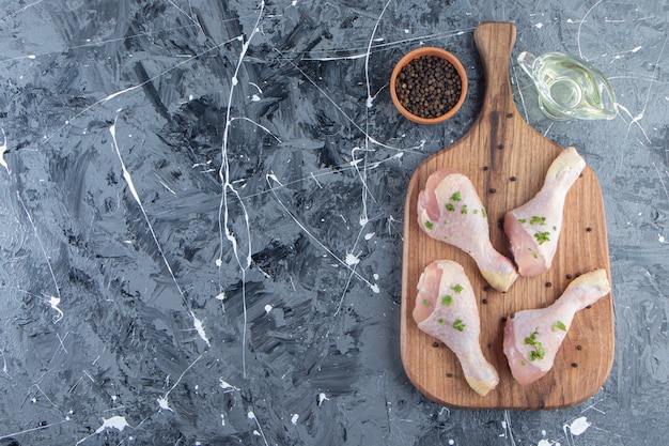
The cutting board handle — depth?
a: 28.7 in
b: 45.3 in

a

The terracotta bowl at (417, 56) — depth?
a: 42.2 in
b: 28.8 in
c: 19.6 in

b

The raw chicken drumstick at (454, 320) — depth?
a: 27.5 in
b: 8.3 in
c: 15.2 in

a

